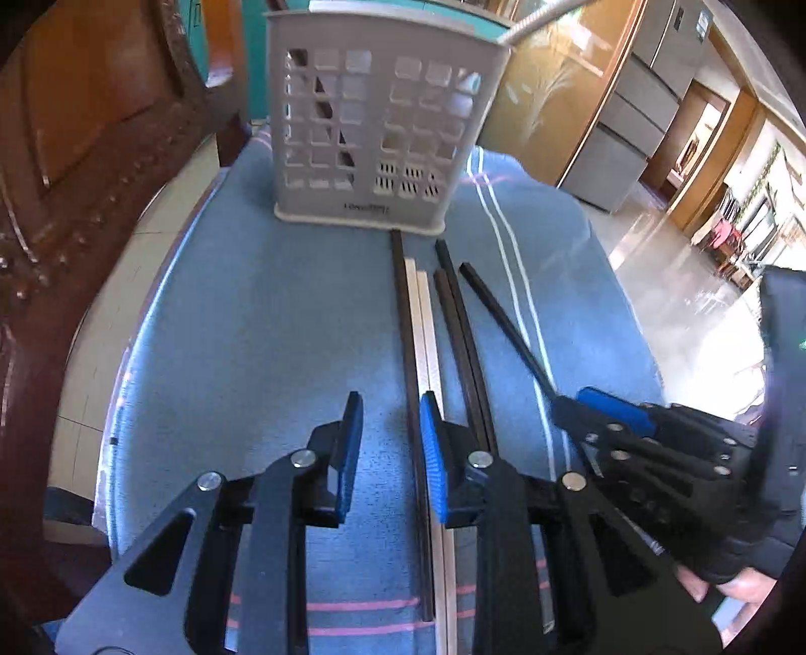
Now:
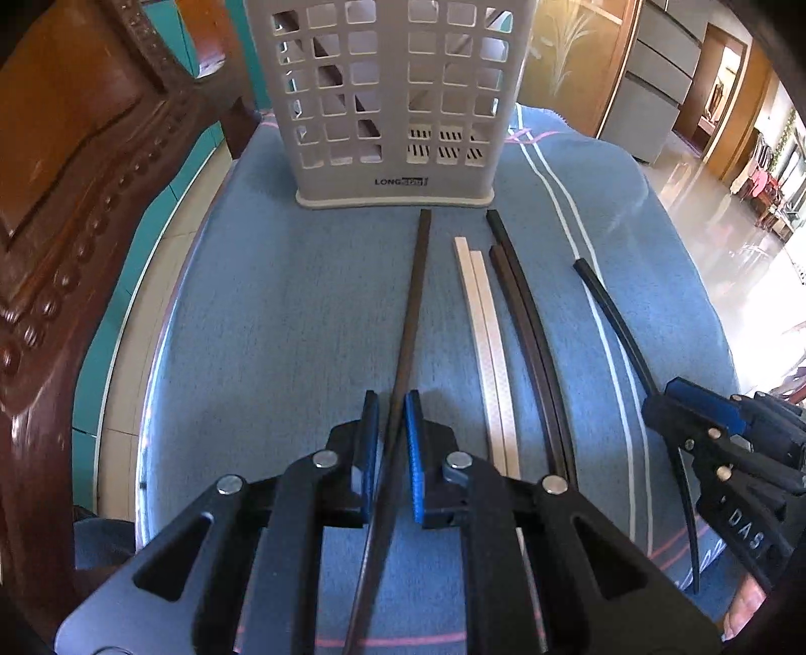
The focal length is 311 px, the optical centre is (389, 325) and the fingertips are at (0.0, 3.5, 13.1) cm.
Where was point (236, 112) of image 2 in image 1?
[232, 124]
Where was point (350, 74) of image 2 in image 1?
[339, 111]
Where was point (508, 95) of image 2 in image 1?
[466, 145]
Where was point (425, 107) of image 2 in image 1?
[395, 147]
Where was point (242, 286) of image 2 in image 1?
[221, 283]
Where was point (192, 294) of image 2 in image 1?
[175, 285]
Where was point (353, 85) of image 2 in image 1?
[340, 122]
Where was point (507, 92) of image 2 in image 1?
[466, 142]
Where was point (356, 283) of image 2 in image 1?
[318, 290]
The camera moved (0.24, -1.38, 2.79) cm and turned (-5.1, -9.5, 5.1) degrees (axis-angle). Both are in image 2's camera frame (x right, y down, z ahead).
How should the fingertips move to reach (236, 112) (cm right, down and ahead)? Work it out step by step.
Match in image 1: (232, 124)
Lens distortion: too large to triangulate
Estimated depth ≈ 19.7 cm
Right of the camera ≈ -13.3 cm
Down from the camera ≈ -18.5 cm
From the fingertips = (right, down, depth) − fingertips = (-13.3, -18.5, 19.7) − (0.0, 3.5, 13.1) = (-13.3, -22.0, 6.6) cm
Between the fingers? no
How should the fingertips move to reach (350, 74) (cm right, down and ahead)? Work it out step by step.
Match in image 1: (339, 111)
Lens distortion: too large to triangulate
Estimated depth ≈ 11.3 cm
Right of the camera ≈ -1.9 cm
Down from the camera ≈ -12.2 cm
From the fingertips = (right, down, depth) − fingertips = (-1.9, -12.2, 11.3) − (0.0, 3.5, 13.1) = (-1.9, -15.7, -1.8) cm
Between the fingers? no
